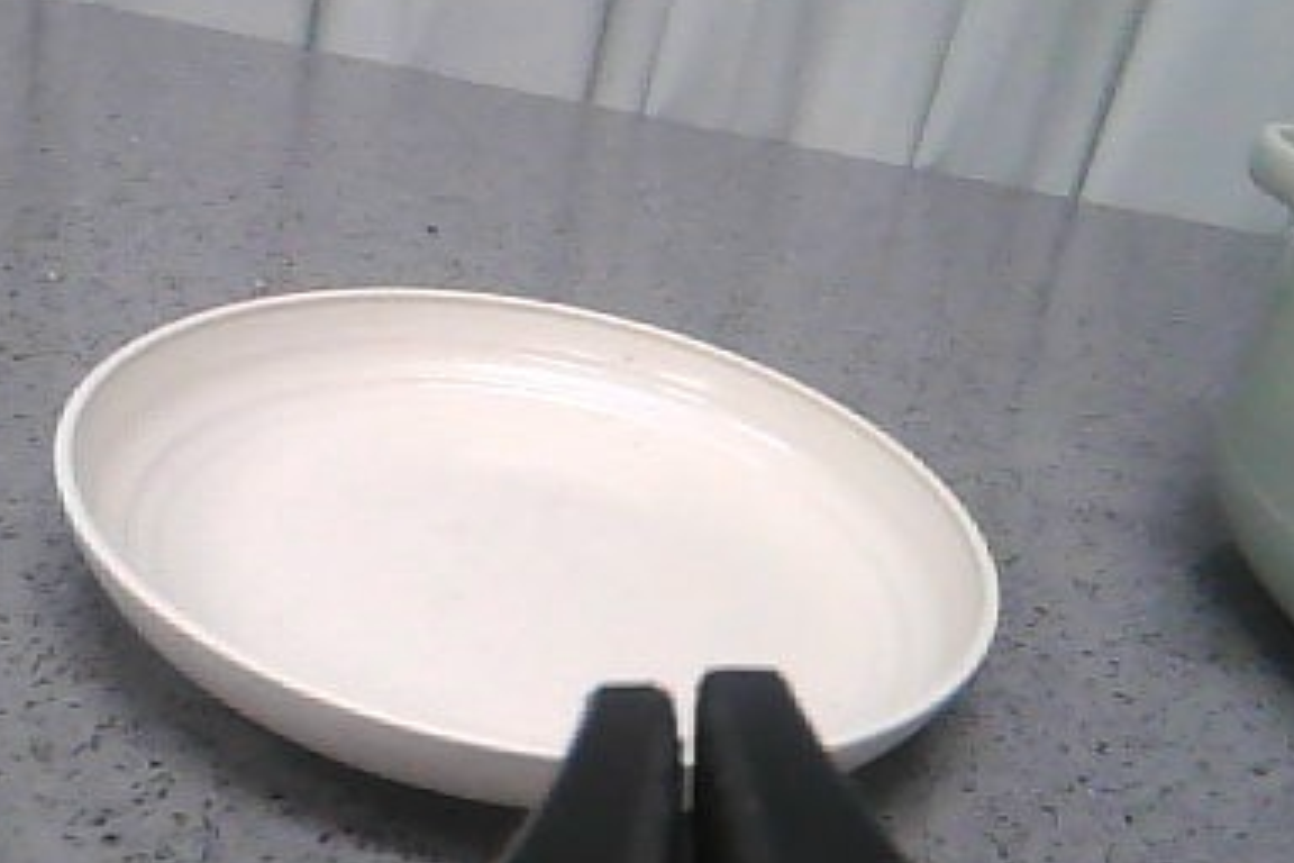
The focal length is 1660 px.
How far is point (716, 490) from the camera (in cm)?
40.7
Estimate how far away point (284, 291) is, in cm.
49.5
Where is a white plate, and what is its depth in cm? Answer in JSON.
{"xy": [517, 514], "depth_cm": 37.9}
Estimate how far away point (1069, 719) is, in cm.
36.6
